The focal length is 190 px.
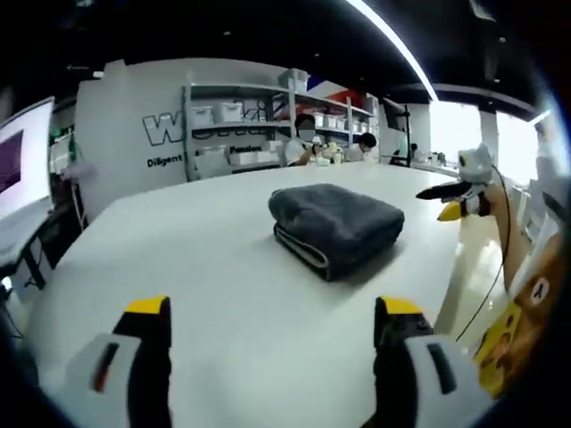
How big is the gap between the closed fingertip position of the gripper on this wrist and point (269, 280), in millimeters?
107

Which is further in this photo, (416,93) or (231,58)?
(416,93)

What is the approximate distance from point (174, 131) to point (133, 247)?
253.5 centimetres

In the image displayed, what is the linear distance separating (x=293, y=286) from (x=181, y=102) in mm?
2906

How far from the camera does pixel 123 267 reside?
235mm

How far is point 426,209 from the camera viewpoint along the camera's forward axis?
0.42 m

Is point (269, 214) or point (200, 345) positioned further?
point (269, 214)

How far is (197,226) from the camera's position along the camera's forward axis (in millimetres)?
398

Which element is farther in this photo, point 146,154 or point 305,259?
point 146,154

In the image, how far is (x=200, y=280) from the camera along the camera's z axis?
22.4 centimetres

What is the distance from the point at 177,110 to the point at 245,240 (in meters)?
2.72

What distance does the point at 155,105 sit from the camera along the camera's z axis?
1852mm

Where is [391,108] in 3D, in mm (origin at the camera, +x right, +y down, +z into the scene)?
(1238, -1181, 1583)

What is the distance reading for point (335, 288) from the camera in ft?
0.67

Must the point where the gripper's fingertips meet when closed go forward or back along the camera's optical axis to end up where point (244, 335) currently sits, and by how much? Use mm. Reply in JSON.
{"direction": "forward", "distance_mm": 22}

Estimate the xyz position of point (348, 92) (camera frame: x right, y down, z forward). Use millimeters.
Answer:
(1818, -3258, 4017)

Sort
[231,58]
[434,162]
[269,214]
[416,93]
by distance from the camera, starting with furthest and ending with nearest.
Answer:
[416,93] > [434,162] > [231,58] > [269,214]

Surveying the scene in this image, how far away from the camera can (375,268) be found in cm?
22.7

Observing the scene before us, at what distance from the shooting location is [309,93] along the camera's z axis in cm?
340.9

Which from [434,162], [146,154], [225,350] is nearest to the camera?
[225,350]

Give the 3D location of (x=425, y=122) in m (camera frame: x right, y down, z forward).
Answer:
(4.331, -2.735, 3.854)

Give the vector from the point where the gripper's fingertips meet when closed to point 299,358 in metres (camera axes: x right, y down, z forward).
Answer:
(0.018, 0.070, -0.003)

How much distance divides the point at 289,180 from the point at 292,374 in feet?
2.65

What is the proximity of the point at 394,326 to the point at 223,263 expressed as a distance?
24.2cm

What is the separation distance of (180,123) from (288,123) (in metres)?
1.57

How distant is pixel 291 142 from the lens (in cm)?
183.6

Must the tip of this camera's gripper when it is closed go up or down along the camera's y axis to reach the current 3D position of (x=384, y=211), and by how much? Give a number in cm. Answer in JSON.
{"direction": "up", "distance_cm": 5.4}
